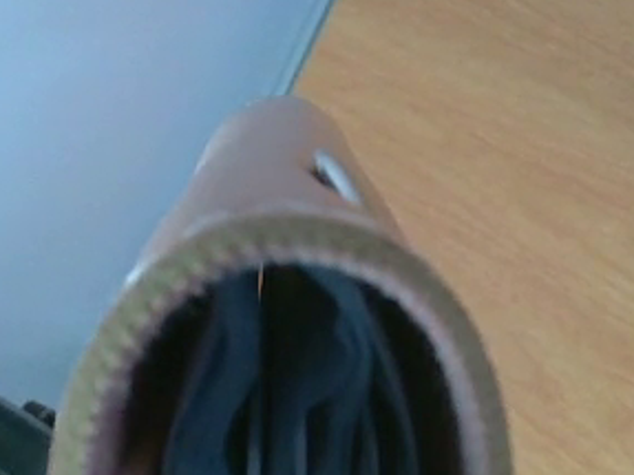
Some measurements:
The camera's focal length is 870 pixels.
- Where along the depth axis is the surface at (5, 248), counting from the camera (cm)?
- About 68.5 centimeters
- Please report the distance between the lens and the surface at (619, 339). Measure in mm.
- About 476 millimeters
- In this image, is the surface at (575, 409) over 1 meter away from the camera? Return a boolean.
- False
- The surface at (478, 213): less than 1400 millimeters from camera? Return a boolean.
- True
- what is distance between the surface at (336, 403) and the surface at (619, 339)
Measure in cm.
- About 44.4 centimeters
